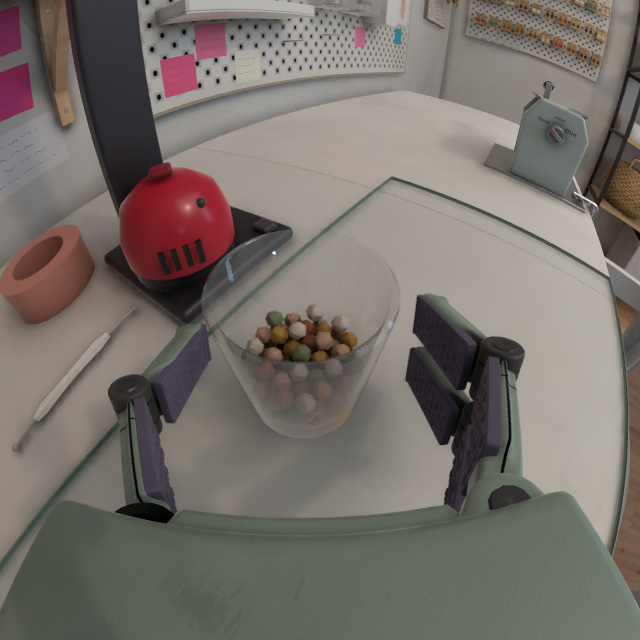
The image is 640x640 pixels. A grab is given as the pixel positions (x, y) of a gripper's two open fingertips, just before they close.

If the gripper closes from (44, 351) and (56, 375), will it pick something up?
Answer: No

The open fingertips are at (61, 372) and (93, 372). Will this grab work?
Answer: No

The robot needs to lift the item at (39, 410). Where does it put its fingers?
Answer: [[63, 367], [82, 389]]

